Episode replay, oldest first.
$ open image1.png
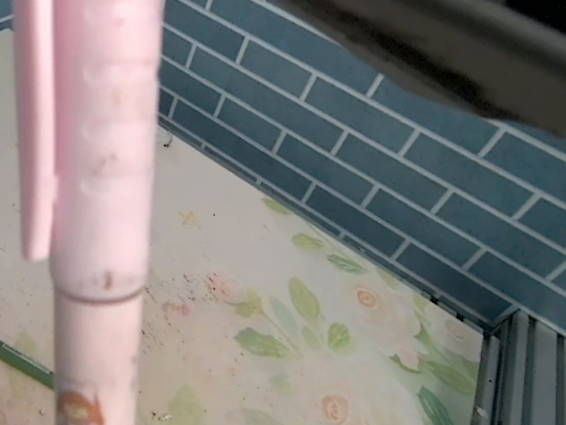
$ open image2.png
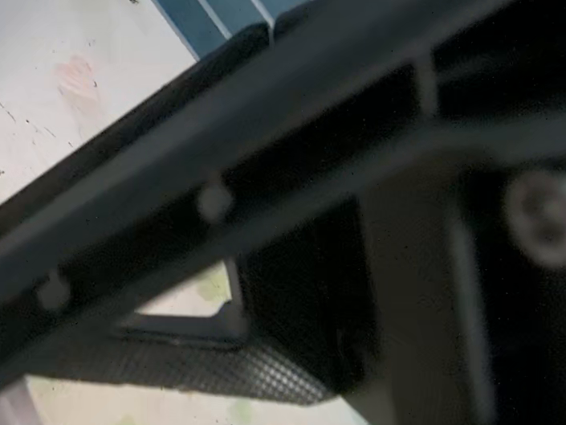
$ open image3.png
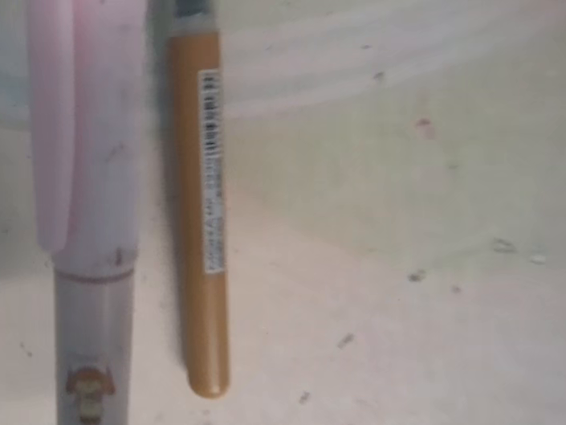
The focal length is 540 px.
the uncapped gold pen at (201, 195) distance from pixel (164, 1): 0.042 meters.
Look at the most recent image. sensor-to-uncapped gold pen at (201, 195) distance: 0.124 meters.
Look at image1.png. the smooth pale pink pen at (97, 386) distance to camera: 0.068 meters.
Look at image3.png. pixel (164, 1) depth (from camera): 0.119 meters.
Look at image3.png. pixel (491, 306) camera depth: 0.159 meters.
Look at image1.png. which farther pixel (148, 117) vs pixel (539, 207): Pixel (539, 207).
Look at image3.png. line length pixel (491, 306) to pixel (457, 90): 0.050 meters.
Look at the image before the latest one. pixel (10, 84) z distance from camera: 0.283 meters.
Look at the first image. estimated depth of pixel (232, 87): 0.731 meters.
